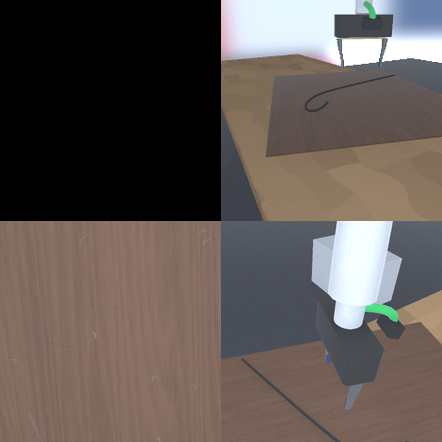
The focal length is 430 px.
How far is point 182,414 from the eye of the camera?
0.184 meters

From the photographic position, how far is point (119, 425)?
0.617 ft

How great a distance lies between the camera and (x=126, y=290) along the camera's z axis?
0.170 meters

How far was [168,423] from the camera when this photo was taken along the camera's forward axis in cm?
18.6

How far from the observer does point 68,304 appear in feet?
0.568

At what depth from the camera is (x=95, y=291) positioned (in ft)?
0.560

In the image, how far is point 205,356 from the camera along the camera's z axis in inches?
6.91
